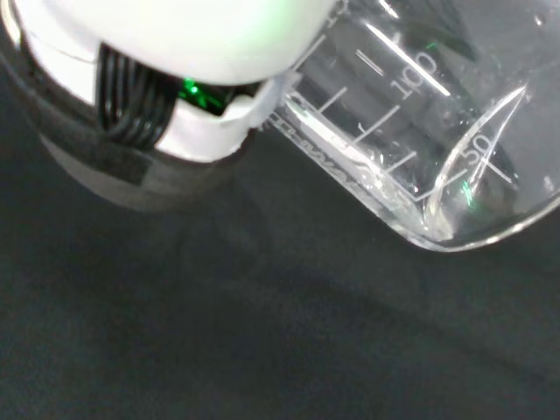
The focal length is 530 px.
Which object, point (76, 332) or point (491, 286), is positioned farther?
point (491, 286)

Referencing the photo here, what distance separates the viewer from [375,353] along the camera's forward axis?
9.22 inches

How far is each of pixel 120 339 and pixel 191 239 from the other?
0.05 m

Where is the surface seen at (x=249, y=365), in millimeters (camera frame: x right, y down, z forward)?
(-14, 65, 224)

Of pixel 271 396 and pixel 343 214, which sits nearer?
pixel 271 396

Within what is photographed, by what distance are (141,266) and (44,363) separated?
53 mm

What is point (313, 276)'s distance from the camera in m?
0.24

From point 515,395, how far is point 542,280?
0.187 ft

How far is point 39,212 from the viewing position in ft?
0.77

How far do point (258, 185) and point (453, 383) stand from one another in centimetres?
12.4

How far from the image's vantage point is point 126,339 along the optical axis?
0.22 meters

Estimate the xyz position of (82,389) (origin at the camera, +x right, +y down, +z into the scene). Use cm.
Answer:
(-7.8, 7.0, 21.1)

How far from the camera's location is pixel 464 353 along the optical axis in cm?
24.0

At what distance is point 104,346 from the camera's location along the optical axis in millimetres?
219

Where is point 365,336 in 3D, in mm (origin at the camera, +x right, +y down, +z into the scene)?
(36, 56, 236)

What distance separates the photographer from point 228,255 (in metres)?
0.24

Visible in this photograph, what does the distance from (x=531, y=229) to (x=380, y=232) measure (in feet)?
0.26

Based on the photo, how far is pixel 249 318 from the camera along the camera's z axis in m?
0.23

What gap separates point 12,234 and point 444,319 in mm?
193

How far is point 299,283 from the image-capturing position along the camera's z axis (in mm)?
241
